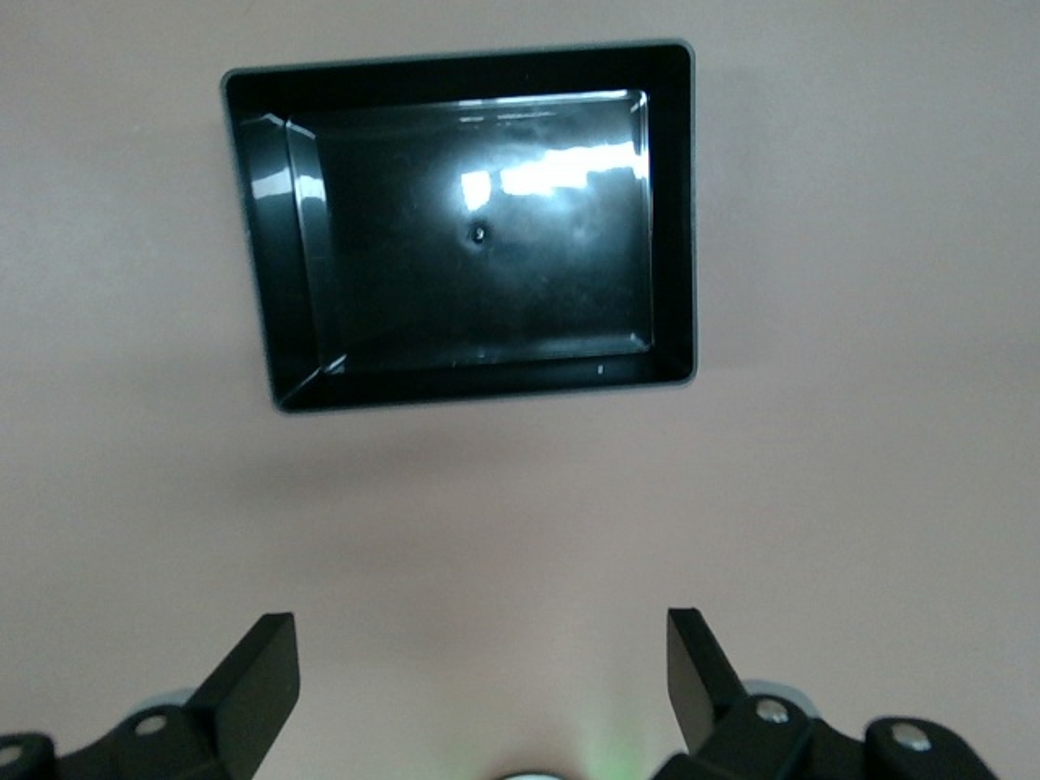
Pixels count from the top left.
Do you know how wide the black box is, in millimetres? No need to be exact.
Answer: 334 millimeters
